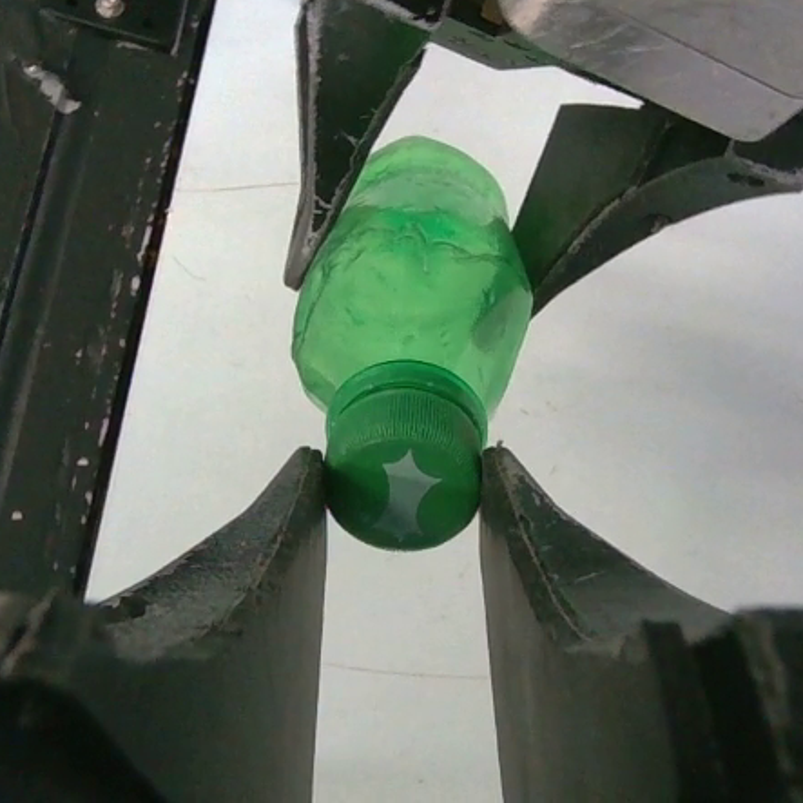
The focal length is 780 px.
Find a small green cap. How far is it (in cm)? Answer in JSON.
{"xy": [403, 435], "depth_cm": 13.8}
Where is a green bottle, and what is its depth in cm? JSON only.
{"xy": [414, 296], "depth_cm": 17.5}
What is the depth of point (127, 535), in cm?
39.0
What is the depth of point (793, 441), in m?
0.513
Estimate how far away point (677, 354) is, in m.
0.498
